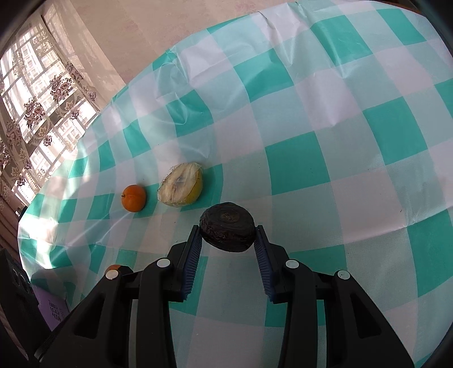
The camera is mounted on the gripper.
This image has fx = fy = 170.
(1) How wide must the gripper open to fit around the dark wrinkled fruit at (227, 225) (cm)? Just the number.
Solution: 3.9
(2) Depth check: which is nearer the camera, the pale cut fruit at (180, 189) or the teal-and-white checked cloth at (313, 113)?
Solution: teal-and-white checked cloth
